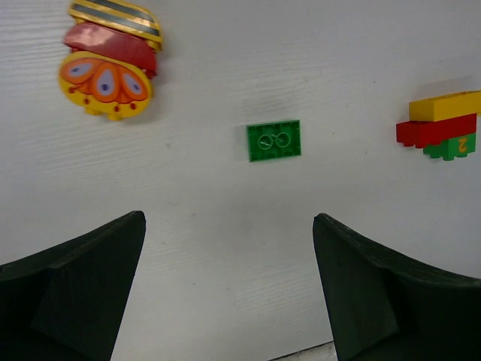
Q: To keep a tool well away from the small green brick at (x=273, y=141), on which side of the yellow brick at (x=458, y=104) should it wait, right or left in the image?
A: right
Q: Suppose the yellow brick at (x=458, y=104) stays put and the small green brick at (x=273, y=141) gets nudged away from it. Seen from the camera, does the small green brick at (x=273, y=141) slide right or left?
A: left
